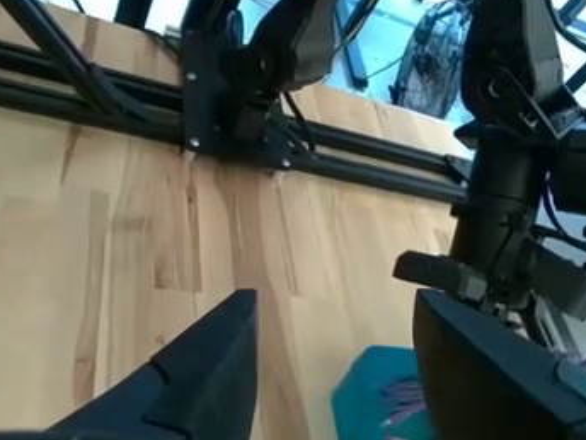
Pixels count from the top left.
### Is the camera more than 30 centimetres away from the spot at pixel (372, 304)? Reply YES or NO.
YES.

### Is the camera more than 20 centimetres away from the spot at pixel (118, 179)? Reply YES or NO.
YES.

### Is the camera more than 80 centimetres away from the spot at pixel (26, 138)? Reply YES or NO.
NO.

